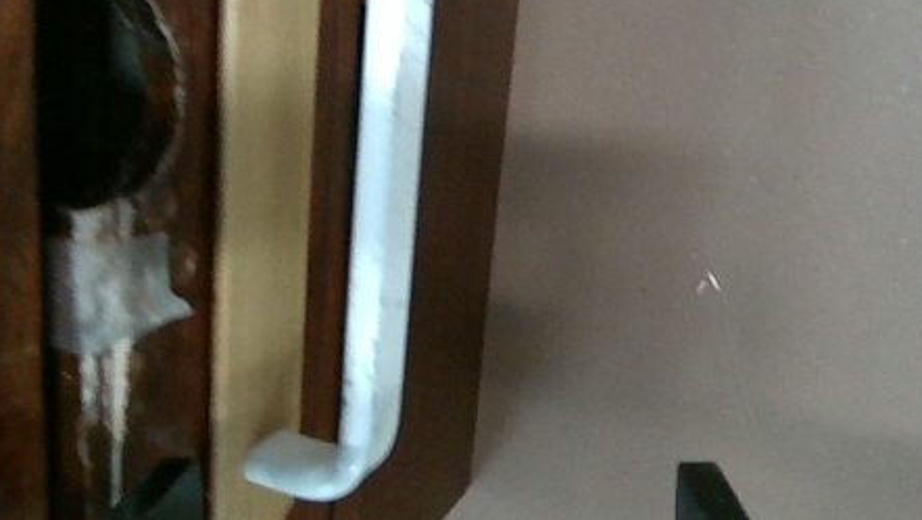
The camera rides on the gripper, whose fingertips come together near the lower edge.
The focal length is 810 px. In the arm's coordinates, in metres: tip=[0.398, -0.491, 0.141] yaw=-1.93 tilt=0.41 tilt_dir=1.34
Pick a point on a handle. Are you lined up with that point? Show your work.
Handle: at (307, 468)
Where the gripper would land: (621, 311)
Offset right in the image ≈ -0.027 m
Offset up in the image ≈ 0.005 m, after correcting for the viewing angle (in raw pixels, the point is below the landing spot)
Image right, in the arm's axes = (cos(yaw), sin(yaw)) = (cos(-1.93), sin(-1.93)) = (-0.352, -0.936)
Image up, in the arm's axes = (-sin(yaw), cos(yaw)) = (0.936, -0.352)
Move = offset right × image right + offset up × image up = -0.027 × (-0.352, -0.936) + 0.005 × (0.936, -0.352) = (0.014, 0.024) m
Target = tip + move = (0.398, -0.491) + (0.014, 0.024) = (0.412, -0.467) m
Length of the move = √(0.014² + 0.024²) = 0.028 m
Lined up (within 0.02 m)? 0.028 ≥ 0.02, so no
